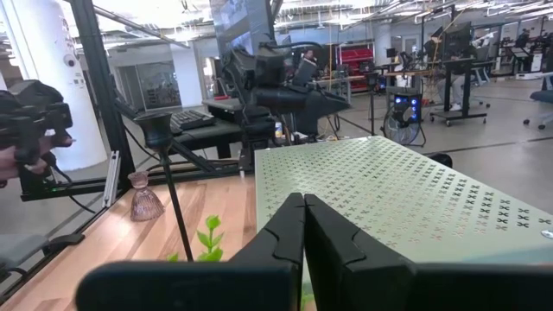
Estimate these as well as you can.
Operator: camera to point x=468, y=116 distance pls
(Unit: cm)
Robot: Roughly 446 cm from the viewpoint.
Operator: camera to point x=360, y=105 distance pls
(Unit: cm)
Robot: Roughly 527 cm from the viewpoint.
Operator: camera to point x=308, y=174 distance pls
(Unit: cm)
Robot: Roughly 33 cm from the viewpoint.
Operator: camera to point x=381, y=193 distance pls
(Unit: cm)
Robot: Roughly 27 cm from the viewpoint.
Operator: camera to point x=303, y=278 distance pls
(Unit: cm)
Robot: Roughly 17 cm from the viewpoint.
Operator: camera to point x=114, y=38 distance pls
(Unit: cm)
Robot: Roughly 419 cm from the viewpoint.
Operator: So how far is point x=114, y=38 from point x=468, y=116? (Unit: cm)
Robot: Straight line: 562 cm.
